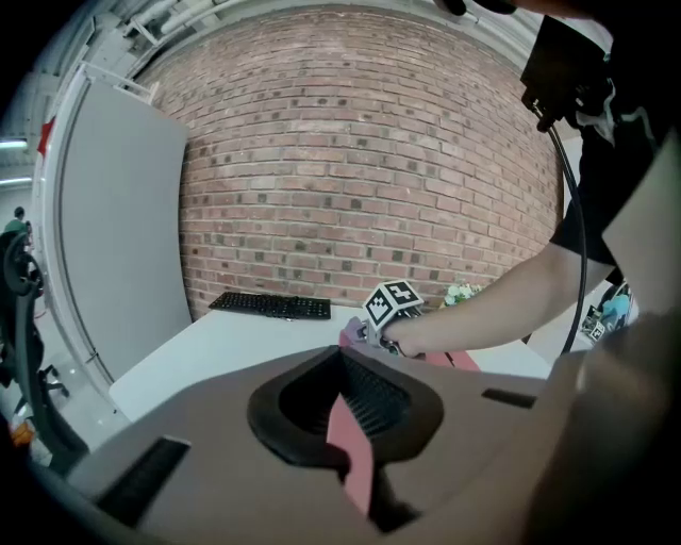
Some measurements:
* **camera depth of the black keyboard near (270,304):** 542 mm.
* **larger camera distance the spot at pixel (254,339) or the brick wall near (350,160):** The brick wall near (350,160).
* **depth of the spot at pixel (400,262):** 609 mm.
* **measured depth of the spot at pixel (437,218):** 559 mm.
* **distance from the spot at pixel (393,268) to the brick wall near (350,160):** 442 mm.
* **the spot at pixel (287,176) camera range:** 539 mm.
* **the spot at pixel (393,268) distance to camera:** 617 mm.
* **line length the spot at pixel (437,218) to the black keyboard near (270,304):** 713 mm.
